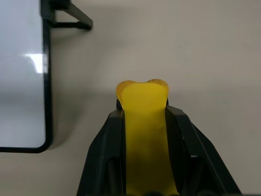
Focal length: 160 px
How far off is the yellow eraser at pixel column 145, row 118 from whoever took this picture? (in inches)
It's about 3.6 inches away.
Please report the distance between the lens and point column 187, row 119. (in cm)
About 7.5 centimeters.
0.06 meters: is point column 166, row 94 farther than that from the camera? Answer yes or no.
Yes
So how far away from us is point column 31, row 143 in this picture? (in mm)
108 millimeters from the camera.
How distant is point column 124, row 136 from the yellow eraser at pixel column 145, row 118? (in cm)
Just about 1.7 centimeters.
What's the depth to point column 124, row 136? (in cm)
About 8.1 centimeters.
